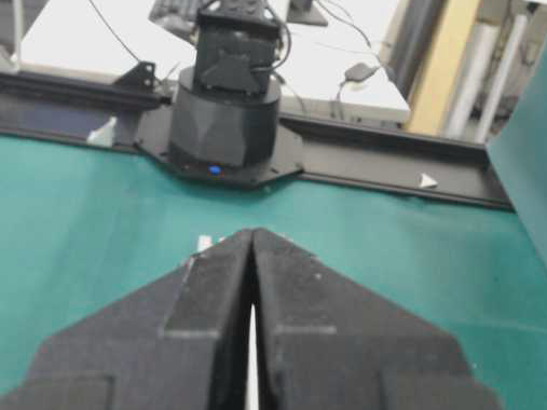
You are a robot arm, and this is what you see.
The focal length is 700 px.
> What's the range from the camera to the spot at pixel (517, 200) (metres)? Leave out the unit.
0.764
> Does the spot at pixel (5, 186) fall at a range of less than 1 metre from the camera?
Yes.
> I need to know if the spot at pixel (317, 63) is closer than 3 metres to the camera.
Yes.
> How far is the spot at pixel (7, 128) from me, looking through this camera (metres)? Leave out the unit.
0.729
> Camera-to-spot at pixel (530, 268) range (metres)? Leave out the unit.
0.708
> how far away is the spot at pixel (51, 49) from the camera in this shot
I need it in metres. Leave out the unit.
1.048
> I want to know how far the spot at pixel (352, 63) is from the spot at pixel (517, 200). I need it in metres. Leave out the unit.
0.618
> Compute the depth of the spot at pixel (352, 63) in camera coordinates. I need it in metres. Leave out the unit.
1.313
